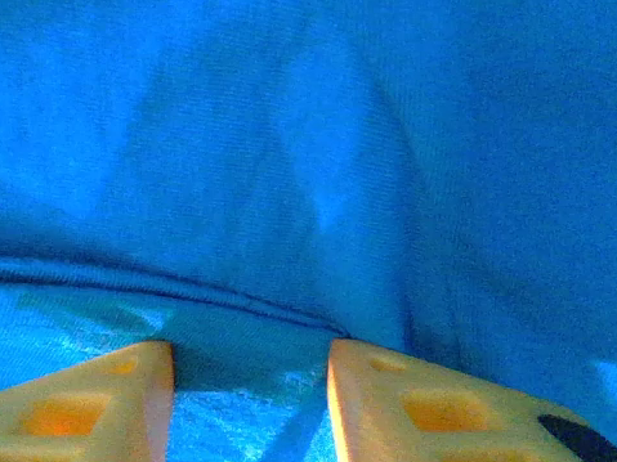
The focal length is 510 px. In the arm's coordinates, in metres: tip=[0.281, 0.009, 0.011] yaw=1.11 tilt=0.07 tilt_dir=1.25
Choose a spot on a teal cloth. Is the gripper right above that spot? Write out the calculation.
Teal cloth: at (253, 121)
Going straight down, the gripper lands at: (249, 364)
Error right in the image ≈ 0.001 m
Error up in the image ≈ 0.047 m
Image right, in the arm's axes = (cos(yaw), sin(yaw)) = (cos(1.11), sin(1.11)) = (0.445, 0.896)
Image up, in the arm's axes = (-sin(yaw), cos(yaw)) = (-0.896, 0.445)
Move = error right * image right + error up * image up = 0.001 * (0.445, 0.896) + 0.047 * (-0.896, 0.445) = (-0.042, 0.022) m
Target = tip + move = (0.281, 0.009) + (-0.042, 0.022) = (0.239, 0.031) m
Distance to move = sqrt((-0.042)^2 + 0.022^2) = 0.047 m
Lined up (within 0.02 m)? 0.047 >= 0.02, so no
